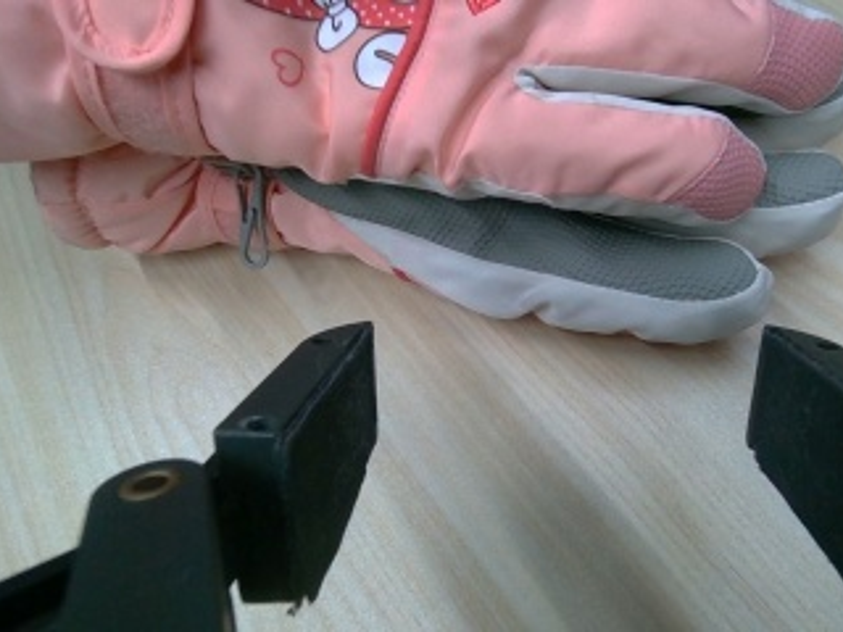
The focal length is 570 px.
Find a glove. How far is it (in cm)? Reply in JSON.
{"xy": [549, 106], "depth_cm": 11.6}
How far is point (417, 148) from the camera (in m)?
0.12
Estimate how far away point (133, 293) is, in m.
0.17
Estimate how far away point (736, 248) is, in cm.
13.7
